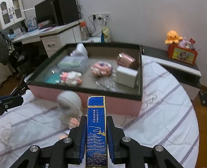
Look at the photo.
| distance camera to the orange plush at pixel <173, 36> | 34 in |
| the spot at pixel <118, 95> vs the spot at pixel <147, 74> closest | the spot at pixel <118, 95> |
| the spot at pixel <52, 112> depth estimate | 9 in |
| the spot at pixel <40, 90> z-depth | 9 in |
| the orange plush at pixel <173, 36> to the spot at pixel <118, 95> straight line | 43 in |
